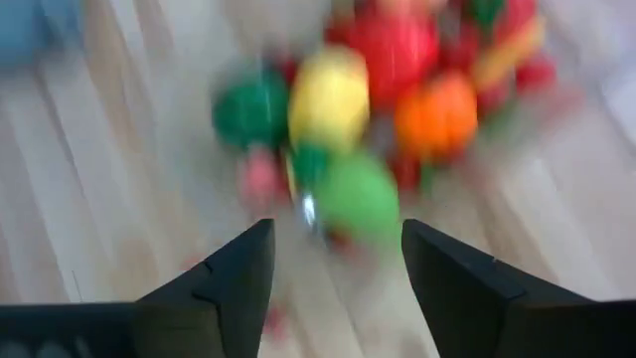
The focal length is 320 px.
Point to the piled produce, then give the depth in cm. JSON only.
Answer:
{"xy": [359, 109], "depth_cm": 18.6}

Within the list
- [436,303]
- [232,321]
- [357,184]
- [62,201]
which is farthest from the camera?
[62,201]

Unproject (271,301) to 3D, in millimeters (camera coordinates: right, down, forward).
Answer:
(-35, 97, 253)

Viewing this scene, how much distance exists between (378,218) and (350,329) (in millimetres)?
95

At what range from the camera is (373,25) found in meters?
0.208

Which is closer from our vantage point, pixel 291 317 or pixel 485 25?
pixel 485 25

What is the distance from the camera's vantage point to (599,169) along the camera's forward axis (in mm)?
224

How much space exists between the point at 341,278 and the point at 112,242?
200mm

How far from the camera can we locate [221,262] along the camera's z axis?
0.074 metres

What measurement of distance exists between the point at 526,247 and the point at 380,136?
0.426 feet

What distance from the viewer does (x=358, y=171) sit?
205mm

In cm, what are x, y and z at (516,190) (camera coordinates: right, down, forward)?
(14.3, 0.9, 23.2)

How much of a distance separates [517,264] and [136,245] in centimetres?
30.0

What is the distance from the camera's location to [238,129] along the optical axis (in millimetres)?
204

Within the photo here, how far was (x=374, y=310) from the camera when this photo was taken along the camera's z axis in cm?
24.0

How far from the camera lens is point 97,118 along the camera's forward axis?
0.971ft

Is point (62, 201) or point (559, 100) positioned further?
point (62, 201)

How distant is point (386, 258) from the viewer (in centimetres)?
24.2
